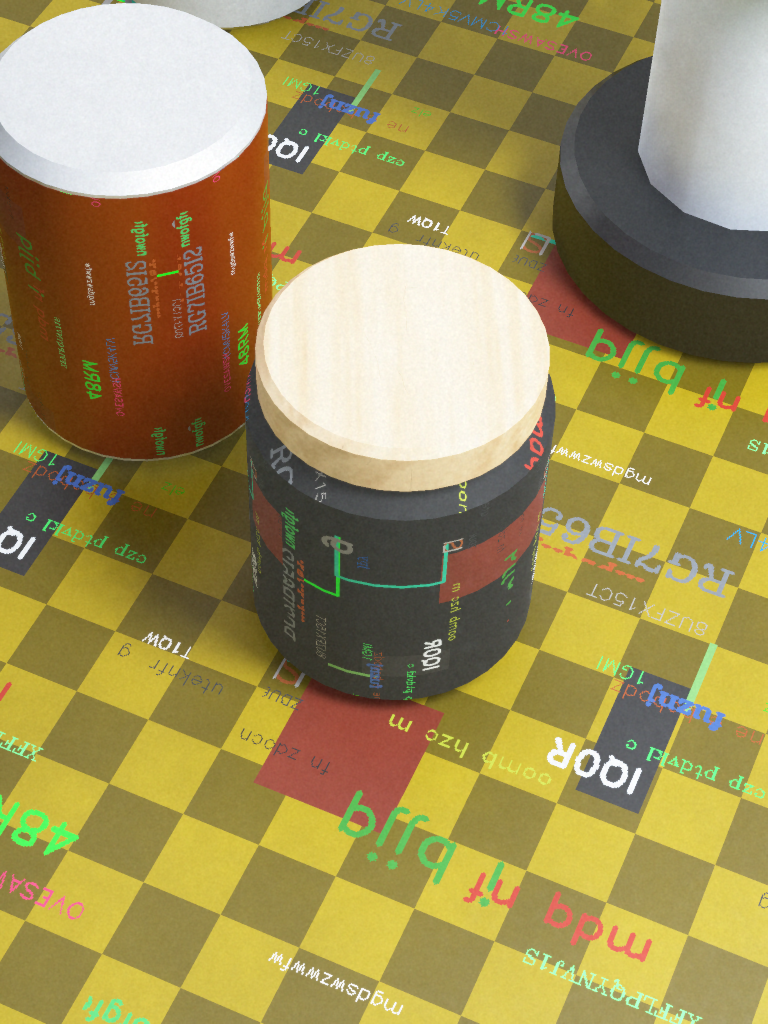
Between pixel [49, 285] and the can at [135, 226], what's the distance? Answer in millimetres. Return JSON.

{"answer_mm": 37}

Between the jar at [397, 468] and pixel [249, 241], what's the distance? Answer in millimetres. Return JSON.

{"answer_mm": 107}

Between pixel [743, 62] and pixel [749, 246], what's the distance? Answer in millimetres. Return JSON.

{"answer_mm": 61}

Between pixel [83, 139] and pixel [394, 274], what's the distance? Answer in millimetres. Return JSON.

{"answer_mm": 86}

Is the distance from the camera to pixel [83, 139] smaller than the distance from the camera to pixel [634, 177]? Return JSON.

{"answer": true}

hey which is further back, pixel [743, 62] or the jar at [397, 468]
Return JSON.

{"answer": "pixel [743, 62]"}

